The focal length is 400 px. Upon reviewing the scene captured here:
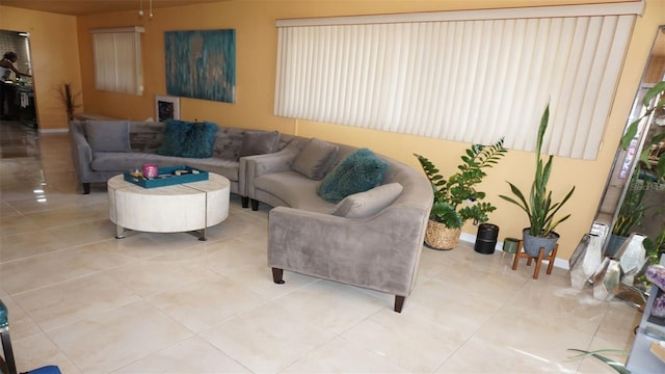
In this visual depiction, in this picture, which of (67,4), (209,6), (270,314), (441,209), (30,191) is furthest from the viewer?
(67,4)

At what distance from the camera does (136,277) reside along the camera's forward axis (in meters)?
2.87

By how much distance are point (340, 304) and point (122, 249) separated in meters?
1.90

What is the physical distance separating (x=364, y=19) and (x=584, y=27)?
6.85 feet

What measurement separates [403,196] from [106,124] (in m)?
4.14

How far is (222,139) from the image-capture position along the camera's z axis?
5.31 meters

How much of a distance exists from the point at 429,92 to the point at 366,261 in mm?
2226

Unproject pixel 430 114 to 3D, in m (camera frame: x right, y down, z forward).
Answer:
(1.01, -0.74, 4.16)

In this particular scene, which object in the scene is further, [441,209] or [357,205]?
[441,209]

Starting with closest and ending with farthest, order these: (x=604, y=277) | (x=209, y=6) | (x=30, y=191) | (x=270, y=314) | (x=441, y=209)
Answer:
(x=270, y=314) → (x=604, y=277) → (x=441, y=209) → (x=30, y=191) → (x=209, y=6)

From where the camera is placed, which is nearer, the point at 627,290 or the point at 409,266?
the point at 409,266

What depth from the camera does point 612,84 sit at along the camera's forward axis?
3195 millimetres

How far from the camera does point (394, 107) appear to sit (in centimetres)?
439

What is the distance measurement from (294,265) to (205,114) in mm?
4404

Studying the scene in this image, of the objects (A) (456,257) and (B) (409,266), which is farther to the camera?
(A) (456,257)

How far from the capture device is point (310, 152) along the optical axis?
14.9 feet

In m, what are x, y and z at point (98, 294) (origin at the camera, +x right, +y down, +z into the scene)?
(-1.52, 0.70, 2.61)

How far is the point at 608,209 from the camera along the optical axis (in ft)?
11.0

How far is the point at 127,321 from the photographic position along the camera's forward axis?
2.35 m

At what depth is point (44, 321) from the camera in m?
2.29

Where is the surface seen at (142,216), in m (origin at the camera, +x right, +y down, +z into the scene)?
(-1.58, 0.25, 3.35)

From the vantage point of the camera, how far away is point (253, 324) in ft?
7.93

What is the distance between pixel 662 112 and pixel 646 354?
2.53m
